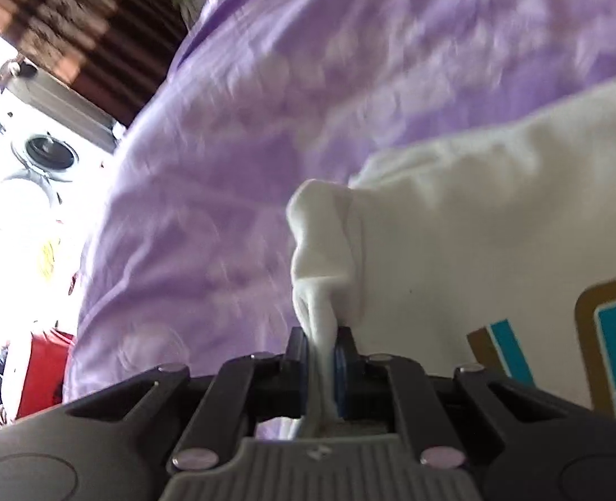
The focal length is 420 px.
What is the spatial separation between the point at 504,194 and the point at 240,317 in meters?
0.194

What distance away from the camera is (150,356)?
0.307 meters

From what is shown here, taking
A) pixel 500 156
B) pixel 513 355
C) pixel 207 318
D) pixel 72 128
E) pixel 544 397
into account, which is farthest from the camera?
pixel 72 128

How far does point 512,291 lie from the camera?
15.4cm

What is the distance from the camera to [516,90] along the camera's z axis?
214 mm

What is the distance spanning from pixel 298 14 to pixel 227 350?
0.290 metres

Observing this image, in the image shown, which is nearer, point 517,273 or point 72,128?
point 517,273

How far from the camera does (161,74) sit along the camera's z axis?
137.5 cm

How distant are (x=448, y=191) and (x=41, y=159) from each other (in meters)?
2.235

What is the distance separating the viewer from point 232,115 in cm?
34.2

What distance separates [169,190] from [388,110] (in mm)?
198

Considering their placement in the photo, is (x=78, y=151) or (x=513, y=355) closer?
(x=513, y=355)

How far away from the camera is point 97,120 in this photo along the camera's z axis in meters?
1.697

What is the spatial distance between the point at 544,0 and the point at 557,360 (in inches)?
9.27

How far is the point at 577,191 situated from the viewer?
0.491 ft

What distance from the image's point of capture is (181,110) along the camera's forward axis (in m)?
0.374

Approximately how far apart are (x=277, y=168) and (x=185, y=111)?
0.125 meters

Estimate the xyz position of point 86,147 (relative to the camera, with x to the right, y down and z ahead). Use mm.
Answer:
(-1041, -473, 1732)

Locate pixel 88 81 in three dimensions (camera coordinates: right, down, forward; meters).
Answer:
(-0.755, -0.570, 1.211)

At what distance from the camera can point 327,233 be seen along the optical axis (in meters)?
0.160

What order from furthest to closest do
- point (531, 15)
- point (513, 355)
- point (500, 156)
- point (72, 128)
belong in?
point (72, 128) → point (531, 15) → point (500, 156) → point (513, 355)

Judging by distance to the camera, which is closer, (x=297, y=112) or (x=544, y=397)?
(x=544, y=397)

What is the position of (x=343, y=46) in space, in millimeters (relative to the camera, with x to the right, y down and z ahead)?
(28, -165, 311)
